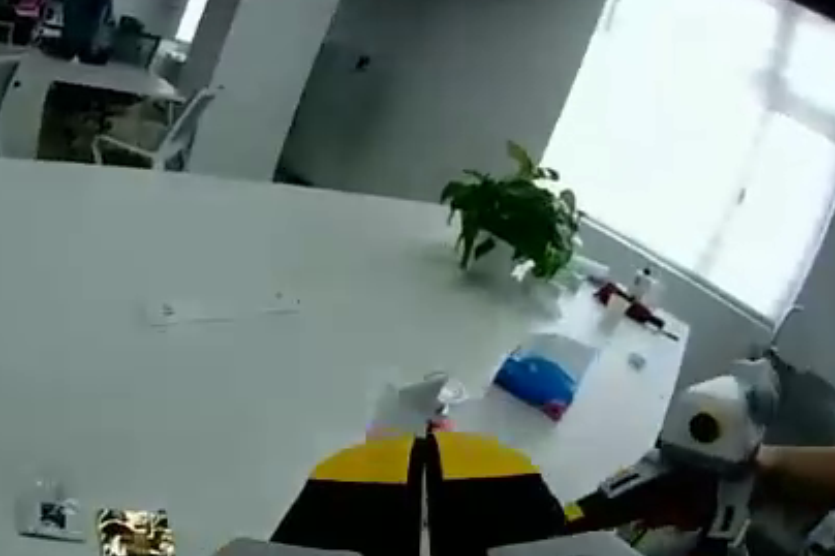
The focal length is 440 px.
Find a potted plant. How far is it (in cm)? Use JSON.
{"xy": [511, 218], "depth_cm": 107.5}
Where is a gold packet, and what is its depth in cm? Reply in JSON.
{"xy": [135, 534], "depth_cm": 23.9}
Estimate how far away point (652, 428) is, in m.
0.721
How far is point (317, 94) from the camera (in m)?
3.863
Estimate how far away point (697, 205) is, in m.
2.063
